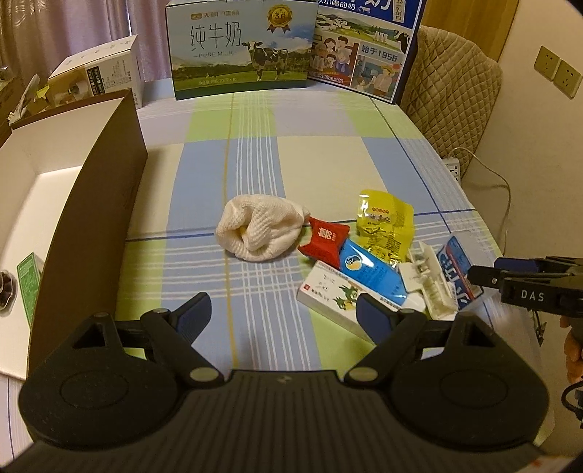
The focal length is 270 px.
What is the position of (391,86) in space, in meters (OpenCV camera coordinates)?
(0.231, -0.310, 0.494)

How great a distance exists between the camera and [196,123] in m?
0.42

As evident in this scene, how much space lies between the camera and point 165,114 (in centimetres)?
43.6

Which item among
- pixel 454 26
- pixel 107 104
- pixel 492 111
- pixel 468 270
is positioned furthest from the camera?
pixel 492 111

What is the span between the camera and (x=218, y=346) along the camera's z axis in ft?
0.75

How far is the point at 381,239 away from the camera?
28.8cm

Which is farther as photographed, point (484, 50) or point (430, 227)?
point (484, 50)

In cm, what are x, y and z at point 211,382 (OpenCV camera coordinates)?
(-1.8, 3.7, 5.7)

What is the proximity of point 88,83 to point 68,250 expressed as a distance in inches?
15.62

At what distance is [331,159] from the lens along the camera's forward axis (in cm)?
39.1

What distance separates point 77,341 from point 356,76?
2.040 feet

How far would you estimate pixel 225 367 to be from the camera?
0.708ft

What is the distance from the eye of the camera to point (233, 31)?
382 millimetres

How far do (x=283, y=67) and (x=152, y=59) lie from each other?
3.680 ft

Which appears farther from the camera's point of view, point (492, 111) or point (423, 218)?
point (492, 111)

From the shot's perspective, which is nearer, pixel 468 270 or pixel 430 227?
pixel 468 270

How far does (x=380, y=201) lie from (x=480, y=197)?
79.5cm

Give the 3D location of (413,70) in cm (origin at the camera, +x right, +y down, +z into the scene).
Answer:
(32.4, -40.3, 54.0)

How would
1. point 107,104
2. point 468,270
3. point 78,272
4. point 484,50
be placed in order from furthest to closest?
point 484,50 > point 107,104 > point 468,270 > point 78,272

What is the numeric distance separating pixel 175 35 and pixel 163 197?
0.30 m

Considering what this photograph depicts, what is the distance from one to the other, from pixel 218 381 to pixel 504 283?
0.738 ft

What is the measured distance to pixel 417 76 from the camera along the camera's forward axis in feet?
1.83

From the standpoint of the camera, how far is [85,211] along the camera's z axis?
7.36 inches
